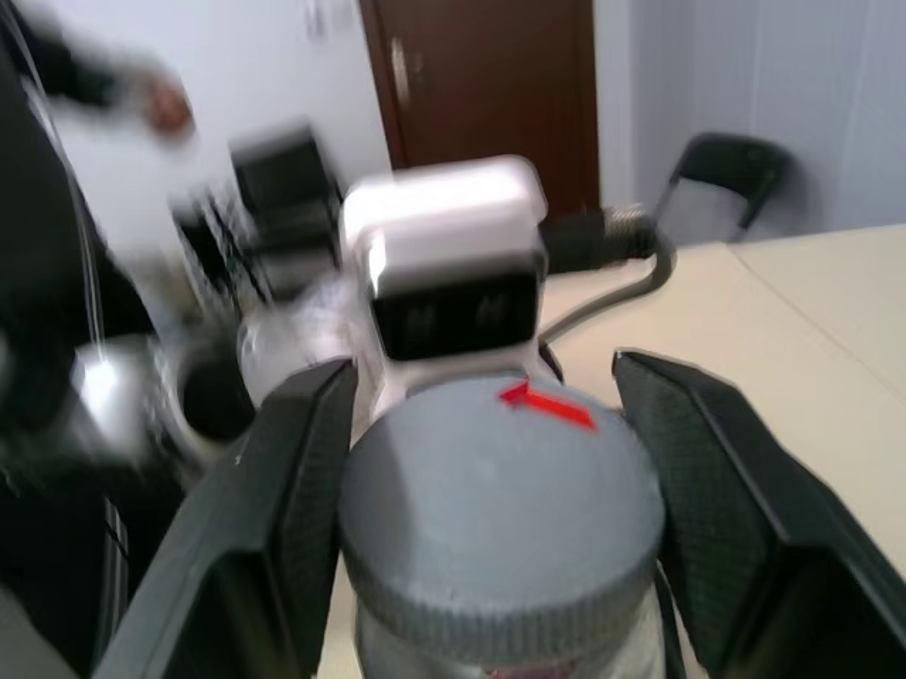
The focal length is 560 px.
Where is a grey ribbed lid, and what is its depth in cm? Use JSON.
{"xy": [501, 526], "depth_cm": 7.1}
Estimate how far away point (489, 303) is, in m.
0.135
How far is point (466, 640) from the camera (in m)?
0.065
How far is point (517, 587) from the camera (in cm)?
6.5
